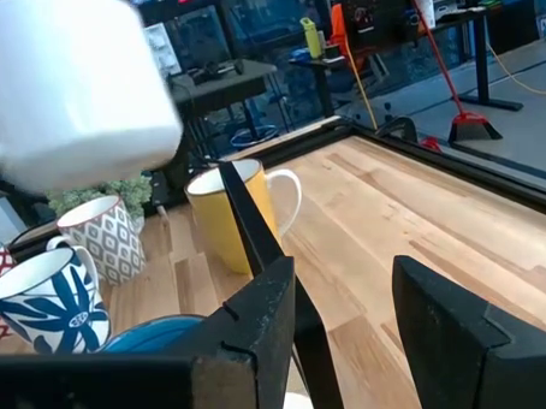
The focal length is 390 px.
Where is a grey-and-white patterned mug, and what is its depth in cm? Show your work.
Position in the image: (95, 224)
Edge pixels: (78, 207), (111, 284)
Apparent size = sqrt((111 - 78)^2 + (284 - 207)^2) = 84 px
Real size ≈ 11.6 cm
Distance = focal length * real size / apparent size = 390 * 11.6 / 84 = 53.9 cm
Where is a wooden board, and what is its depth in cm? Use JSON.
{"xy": [387, 208], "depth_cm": 53.1}
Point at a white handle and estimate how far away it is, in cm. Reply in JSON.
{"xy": [285, 226], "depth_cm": 50.0}
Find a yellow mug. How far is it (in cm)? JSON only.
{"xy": [205, 190], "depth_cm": 46.1}
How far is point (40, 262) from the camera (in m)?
0.405
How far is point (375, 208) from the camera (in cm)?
54.0
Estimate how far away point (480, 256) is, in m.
0.398
